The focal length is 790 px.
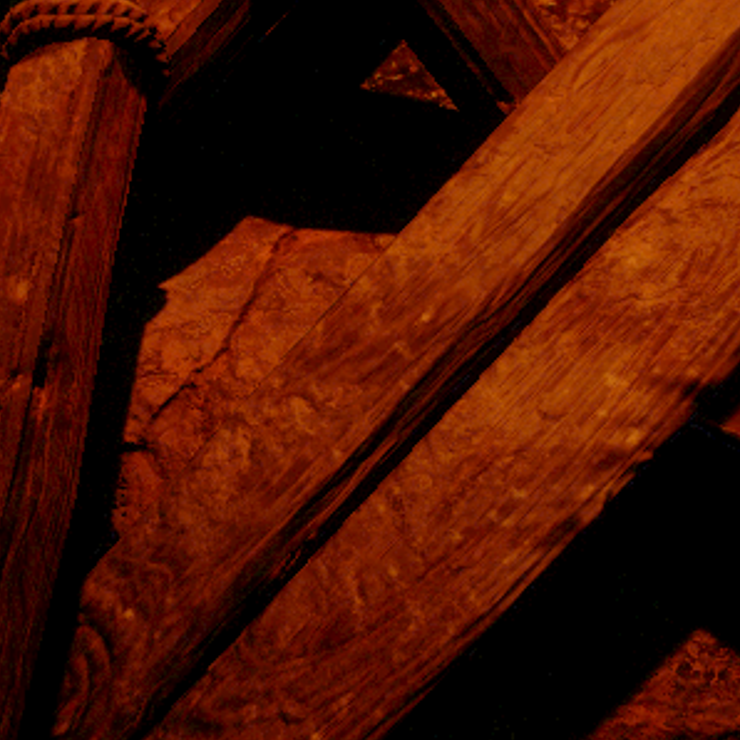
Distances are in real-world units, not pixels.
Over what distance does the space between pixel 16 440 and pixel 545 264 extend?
0.81m

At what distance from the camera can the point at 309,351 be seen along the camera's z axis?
1293 millimetres

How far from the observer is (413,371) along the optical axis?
123 centimetres

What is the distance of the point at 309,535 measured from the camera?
1.22 meters

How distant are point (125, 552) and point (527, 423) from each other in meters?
0.66

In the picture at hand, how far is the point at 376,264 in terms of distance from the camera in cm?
132

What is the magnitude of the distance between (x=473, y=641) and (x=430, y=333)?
0.45m

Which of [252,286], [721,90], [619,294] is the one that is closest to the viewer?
[619,294]

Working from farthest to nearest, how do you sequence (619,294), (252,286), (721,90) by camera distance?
1. (252,286)
2. (721,90)
3. (619,294)

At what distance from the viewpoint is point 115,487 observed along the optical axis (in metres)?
1.56

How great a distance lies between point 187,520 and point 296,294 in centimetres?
64

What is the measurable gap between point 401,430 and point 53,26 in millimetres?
840

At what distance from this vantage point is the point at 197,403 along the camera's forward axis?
1593mm

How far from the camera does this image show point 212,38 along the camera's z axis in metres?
1.44

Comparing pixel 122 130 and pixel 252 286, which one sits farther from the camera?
pixel 252 286

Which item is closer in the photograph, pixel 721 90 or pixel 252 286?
pixel 721 90

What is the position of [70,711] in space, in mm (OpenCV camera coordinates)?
(-465, 525, 1191)

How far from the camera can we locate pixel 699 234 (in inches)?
47.0

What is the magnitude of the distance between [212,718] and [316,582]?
0.24 metres

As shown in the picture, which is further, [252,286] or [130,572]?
[252,286]

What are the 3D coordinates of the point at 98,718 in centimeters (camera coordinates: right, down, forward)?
(-42, 53, 118)

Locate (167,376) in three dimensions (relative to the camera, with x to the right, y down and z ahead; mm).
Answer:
(-429, 12, 1617)

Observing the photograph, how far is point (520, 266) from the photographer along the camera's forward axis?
1.25 metres
